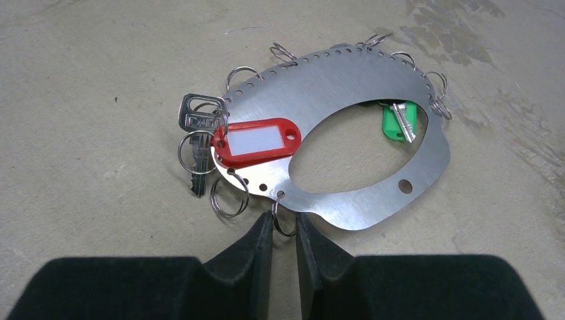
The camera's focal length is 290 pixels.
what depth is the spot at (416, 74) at 8.1 in.
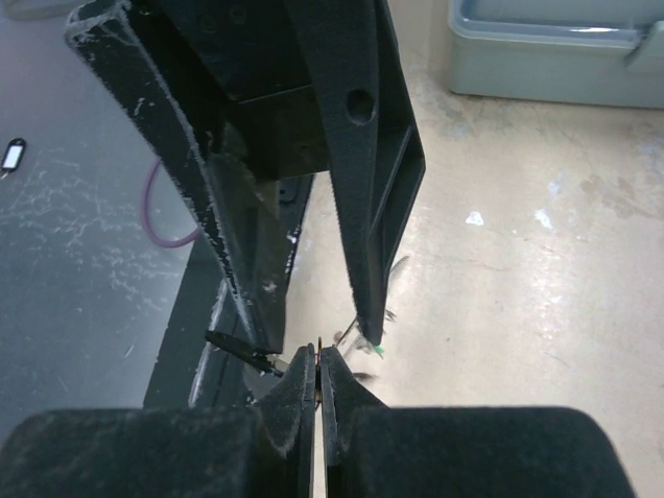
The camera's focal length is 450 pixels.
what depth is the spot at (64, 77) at 22.7 in.
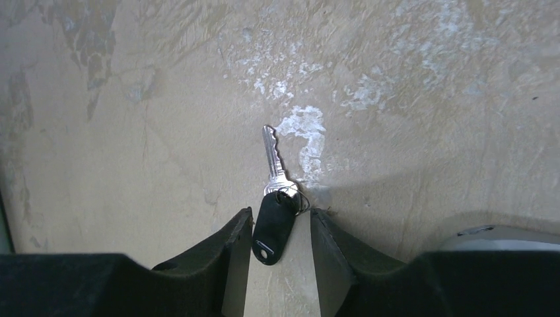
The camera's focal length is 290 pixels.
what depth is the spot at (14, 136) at 16.1 in.
